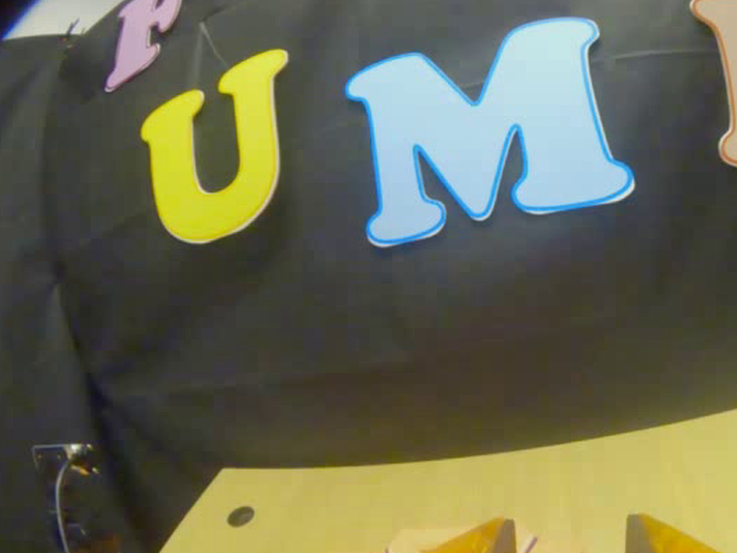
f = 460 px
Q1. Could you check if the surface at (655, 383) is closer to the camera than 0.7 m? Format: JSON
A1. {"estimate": true}

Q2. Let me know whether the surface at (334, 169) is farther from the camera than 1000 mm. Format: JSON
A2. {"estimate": false}

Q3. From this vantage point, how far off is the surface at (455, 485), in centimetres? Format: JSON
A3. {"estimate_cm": 55.5}

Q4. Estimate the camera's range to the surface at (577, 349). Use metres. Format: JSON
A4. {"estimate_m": 0.536}

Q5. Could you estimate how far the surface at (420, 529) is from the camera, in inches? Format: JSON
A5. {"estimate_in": 18.6}

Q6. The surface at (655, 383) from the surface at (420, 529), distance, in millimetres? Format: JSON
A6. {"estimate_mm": 395}

